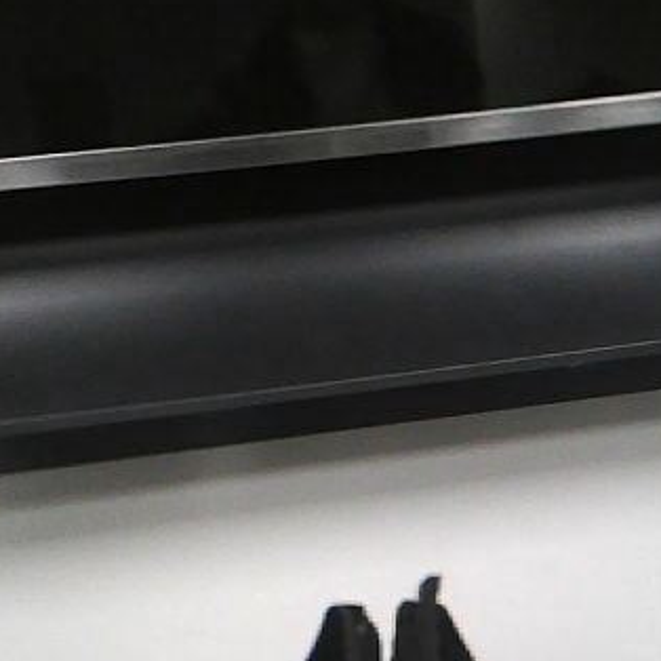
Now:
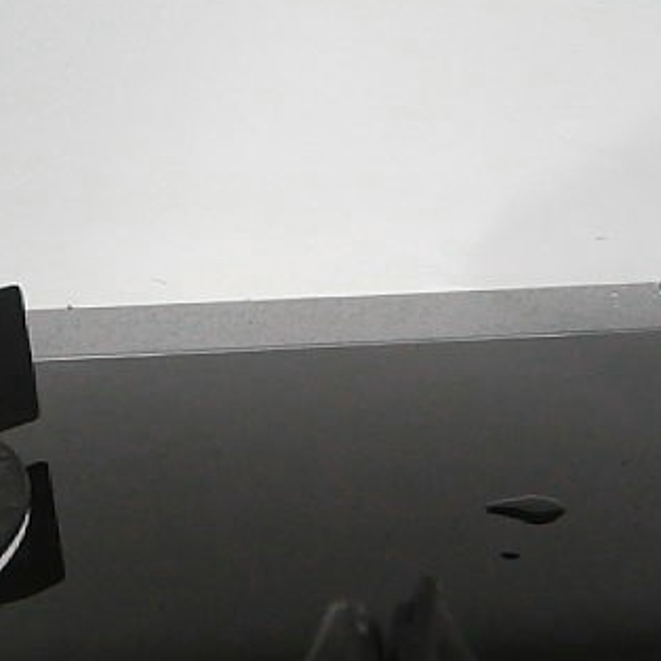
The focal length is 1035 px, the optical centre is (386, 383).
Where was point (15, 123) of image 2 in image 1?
out of view
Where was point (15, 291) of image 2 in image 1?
out of view
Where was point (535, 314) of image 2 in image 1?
out of view
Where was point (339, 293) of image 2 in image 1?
out of view
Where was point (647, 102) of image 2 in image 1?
out of view
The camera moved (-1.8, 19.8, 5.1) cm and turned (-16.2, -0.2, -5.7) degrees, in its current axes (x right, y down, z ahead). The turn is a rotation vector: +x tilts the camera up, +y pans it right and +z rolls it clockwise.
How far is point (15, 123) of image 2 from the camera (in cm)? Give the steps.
Same point in image 1: out of view, so can't triangulate
Depth by eye: about 50.3 cm
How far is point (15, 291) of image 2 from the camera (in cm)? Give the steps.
Same point in image 1: out of view, so can't triangulate
Depth by eye: about 35.9 cm
